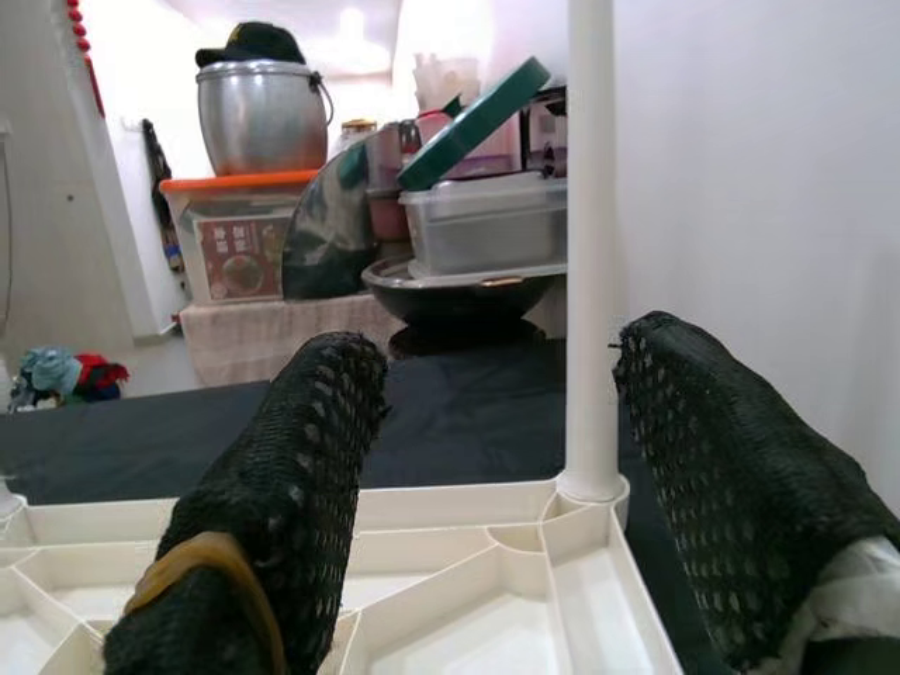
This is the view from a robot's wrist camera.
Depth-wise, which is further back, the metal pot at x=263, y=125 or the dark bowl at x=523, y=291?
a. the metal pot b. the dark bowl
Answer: a
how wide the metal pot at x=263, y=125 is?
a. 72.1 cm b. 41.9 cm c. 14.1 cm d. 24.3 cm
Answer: d
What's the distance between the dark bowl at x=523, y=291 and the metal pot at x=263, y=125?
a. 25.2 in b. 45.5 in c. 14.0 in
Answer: a
